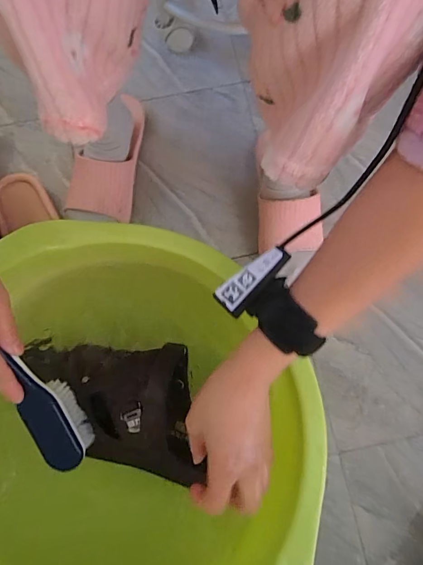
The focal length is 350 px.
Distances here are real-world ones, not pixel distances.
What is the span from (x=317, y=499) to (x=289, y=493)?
0.079ft

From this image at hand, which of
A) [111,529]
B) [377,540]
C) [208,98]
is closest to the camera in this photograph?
[111,529]

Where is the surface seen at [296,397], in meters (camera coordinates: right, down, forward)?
(0.080, 0.108, 0.327)

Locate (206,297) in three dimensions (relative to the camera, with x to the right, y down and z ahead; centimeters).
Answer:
(-0.6, 1.7, 40.3)

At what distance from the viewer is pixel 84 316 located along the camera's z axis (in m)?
0.396

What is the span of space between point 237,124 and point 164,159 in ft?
0.453

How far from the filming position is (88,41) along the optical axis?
0.248m

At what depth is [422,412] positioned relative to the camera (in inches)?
19.44

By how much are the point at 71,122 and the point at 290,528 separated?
378mm

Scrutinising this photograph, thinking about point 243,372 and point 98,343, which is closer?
point 243,372

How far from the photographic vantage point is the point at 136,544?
355mm

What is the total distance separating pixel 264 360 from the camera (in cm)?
26.6

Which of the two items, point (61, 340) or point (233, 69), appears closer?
point (61, 340)

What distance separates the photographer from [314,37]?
0.634 feet

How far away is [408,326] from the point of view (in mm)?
518

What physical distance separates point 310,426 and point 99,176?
1.395ft

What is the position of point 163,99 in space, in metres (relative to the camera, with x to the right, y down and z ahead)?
(-0.081, -0.310, 0.591)

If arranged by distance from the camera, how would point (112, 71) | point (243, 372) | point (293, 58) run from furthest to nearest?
point (112, 71) > point (243, 372) > point (293, 58)

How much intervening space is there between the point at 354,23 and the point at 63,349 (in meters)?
0.380

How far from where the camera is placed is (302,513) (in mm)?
299

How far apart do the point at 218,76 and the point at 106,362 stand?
1.694ft

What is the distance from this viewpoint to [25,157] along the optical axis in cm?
58.1

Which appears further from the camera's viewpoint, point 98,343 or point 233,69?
point 233,69
